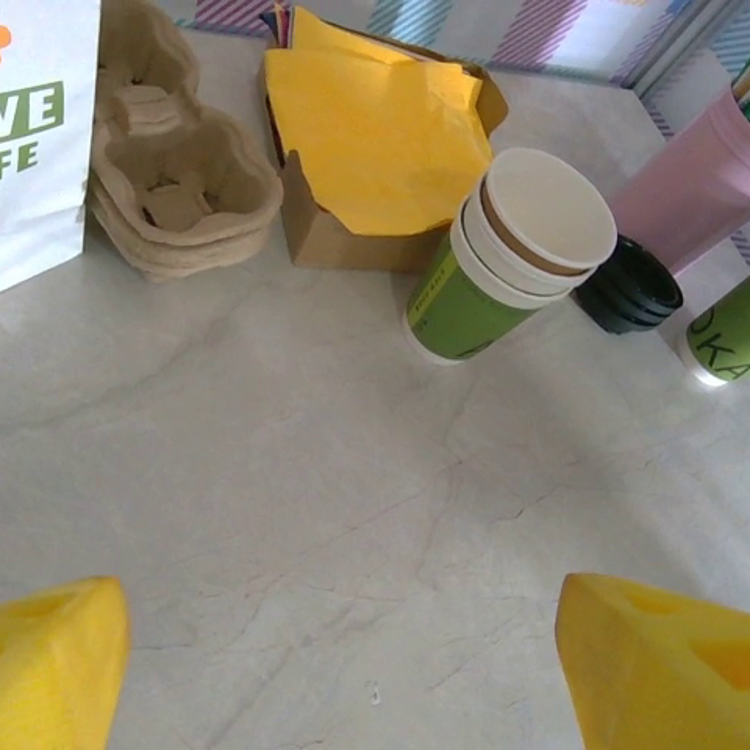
The gripper should back off from the brown pulp cup carrier @ <186, 194>; which way should it move sideways?
Answer: Right
Will moving the gripper forward by 0.2 m undershoot the brown pulp cup carrier @ <186, 194> at the fingertips?
Answer: Yes
